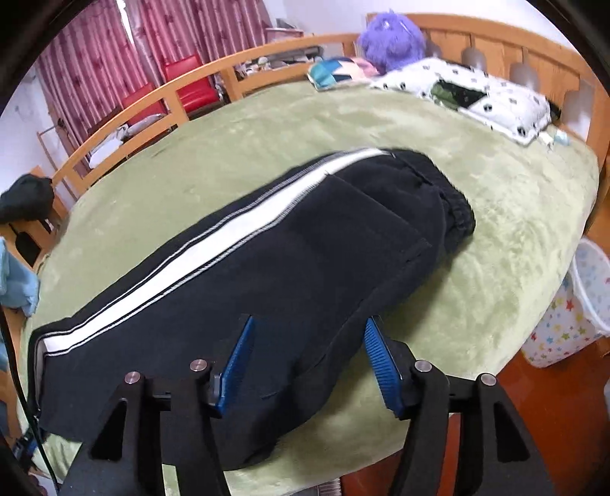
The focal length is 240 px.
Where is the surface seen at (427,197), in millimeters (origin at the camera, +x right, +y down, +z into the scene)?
(103, -55, 183)

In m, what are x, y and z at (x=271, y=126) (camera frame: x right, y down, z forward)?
(-0.102, -0.356, 0.552)

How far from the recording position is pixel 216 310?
219mm

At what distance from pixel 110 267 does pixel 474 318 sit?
565 millimetres

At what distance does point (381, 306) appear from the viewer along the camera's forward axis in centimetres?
14.7

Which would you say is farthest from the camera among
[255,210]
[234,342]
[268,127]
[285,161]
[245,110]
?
[245,110]

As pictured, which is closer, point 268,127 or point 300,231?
point 300,231

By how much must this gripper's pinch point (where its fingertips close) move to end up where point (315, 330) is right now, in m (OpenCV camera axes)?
(0.004, 0.018, 0.050)

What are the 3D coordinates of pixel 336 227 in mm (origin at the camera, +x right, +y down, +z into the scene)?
(23, -29, 206)

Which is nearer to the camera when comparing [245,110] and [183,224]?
[183,224]

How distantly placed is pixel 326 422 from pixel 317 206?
19.4 cm

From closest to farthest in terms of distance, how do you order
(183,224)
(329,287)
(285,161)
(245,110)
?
1. (329,287)
2. (183,224)
3. (285,161)
4. (245,110)

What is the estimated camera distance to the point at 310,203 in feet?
0.774

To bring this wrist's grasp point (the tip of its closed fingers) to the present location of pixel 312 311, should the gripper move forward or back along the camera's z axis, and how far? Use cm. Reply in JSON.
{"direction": "forward", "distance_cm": 5.9}

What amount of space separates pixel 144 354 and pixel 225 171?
374 mm

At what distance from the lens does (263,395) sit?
156 mm

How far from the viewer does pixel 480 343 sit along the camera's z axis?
16.0 centimetres

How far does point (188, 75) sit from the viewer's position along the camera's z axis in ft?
2.216

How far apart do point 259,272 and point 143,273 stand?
18.8 centimetres

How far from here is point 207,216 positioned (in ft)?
0.923

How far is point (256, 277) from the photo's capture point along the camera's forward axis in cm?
22.8

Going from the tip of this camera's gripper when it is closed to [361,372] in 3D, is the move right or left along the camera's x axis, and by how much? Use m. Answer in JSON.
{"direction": "right", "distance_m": 0.041}

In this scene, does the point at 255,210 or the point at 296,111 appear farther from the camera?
the point at 296,111

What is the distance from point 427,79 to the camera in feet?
1.836

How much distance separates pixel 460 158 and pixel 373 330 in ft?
1.261

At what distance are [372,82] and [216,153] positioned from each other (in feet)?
2.298

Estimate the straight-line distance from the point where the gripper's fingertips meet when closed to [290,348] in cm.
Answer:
6.0
